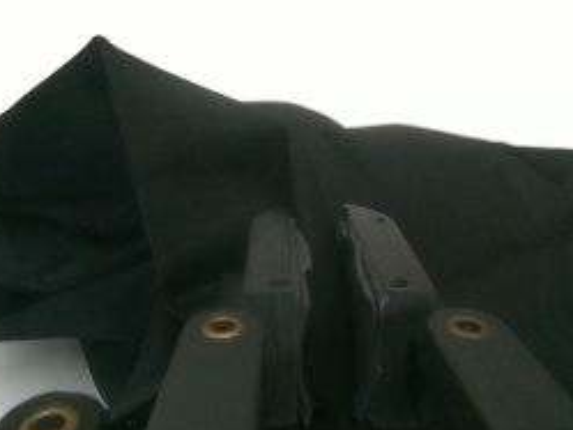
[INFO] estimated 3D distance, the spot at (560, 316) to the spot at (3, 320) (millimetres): 213
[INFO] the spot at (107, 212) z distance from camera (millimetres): 166
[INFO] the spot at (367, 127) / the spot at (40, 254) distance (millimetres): 161
